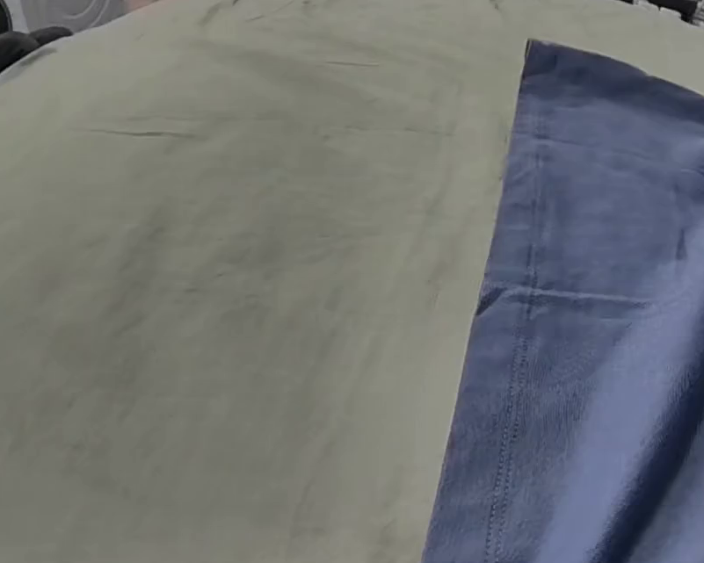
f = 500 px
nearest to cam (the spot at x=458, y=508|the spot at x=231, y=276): the spot at x=458, y=508
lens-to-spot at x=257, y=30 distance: 51.9 cm
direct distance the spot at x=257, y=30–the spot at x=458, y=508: 54.2 cm
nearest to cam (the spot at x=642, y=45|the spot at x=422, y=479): the spot at x=422, y=479
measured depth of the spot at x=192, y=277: 20.4 cm
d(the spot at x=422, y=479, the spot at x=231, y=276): 11.5 cm
